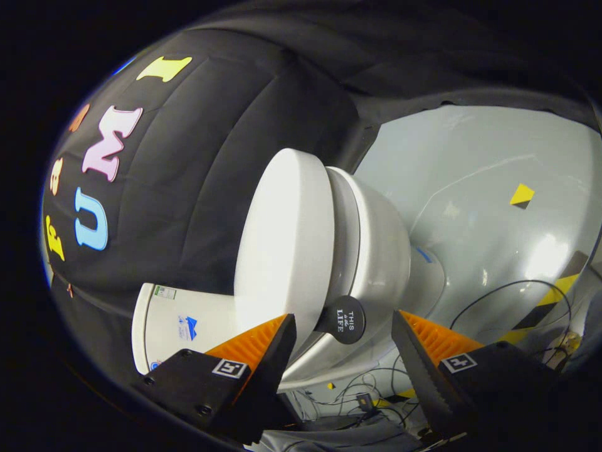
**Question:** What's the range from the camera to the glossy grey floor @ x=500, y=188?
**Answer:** Approximately 28.7cm.

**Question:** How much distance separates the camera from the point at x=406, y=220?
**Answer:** Somewhere near 50.1cm.

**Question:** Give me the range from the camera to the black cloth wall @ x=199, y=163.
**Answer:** I'd estimate 69.8cm.

